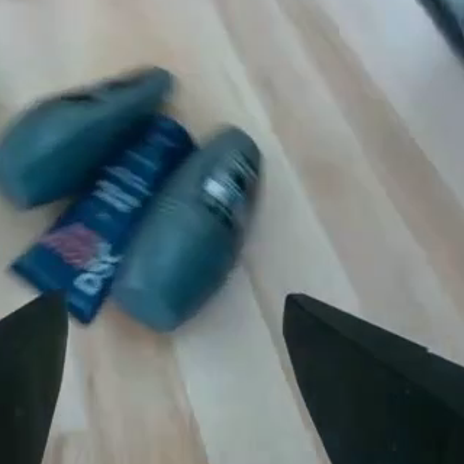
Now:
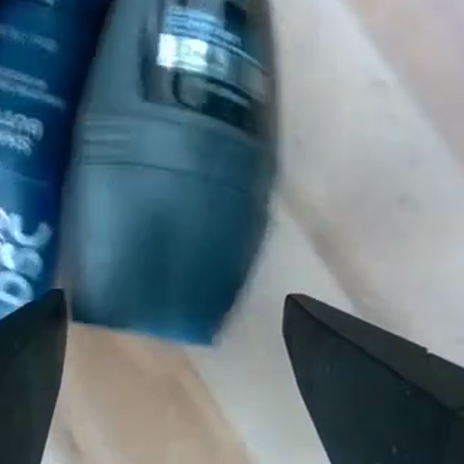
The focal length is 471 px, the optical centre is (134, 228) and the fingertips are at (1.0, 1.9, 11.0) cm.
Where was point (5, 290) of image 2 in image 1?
[84, 283]
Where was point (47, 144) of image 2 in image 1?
[135, 211]
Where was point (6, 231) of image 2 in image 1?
[99, 251]
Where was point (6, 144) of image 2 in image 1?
[116, 206]
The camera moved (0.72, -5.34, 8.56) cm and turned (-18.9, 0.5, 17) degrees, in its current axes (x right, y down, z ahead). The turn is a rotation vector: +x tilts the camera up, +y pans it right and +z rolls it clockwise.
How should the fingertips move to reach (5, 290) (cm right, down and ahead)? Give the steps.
In image 1: (84, 283)
Lens distortion: small
With the camera's turn undone = (84, 283) rotated by (18.9, -0.5, -17) degrees = (75, 141)
Parallax in y = 141 - 290 = -149 px
Pixels from centre = 141 - 228 = -87 px
Depth = (focal length * move down - pixels from centre * move ahead) / parallax = (471 * (-5.34) - (-87) * 8.56) / (-149) = (-2515.14 - (-744.72)) / (-149) = -1770.42 / (-149) = 11.9 cm
Right of the camera = (x - centre x) * depth / focal length = (5 - 134) * 11.9 / 471 = -3.3 cm
Down from the camera = (y - centre y) * depth / focal length = (290 - 228) * 11.9 / 471 = 1.6 cm
From the fingertips = (right, down, depth) - fingertips = (-3.3, 1.6, 11.9) - (1.0, 1.9, 11.0) = (-4.3, -0.3, 0.9) cm
If I closed now, would that point be between the fingertips? maybe
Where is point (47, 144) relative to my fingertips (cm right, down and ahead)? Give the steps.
In image 1: (135, 211)
Lens distortion: small
With the camera's turn undone = (135, 211) rotated by (18.9, -0.5, -17) degrees = (101, 51)
Parallax in y = 51 - 144 = -93 px
Pixels from centre = 51 - 228 = -177 px
Depth = (focal length * move down - pixels from centre * move ahead) / parallax = (471 * (-5.34) - (-177) * 8.56) / (-93) = (-2515.14 - (-1515.12)) / (-93) = -1000.02 / (-93) = 10.8 cm
Right of the camera = (x - centre x) * depth / focal length = (47 - 134) * 10.8 / 471 = -2.0 cm
Down from the camera = (y - centre y) * depth / focal length = (144 - 228) * 10.8 / 471 = -1.9 cm
From the fingertips = (right, down, depth) - fingertips = (-2.0, -1.9, 10.8) - (1.0, 1.9, 11.0) = (-3.0, -3.8, -0.2) cm
If I closed now, would that point be between the fingertips? no
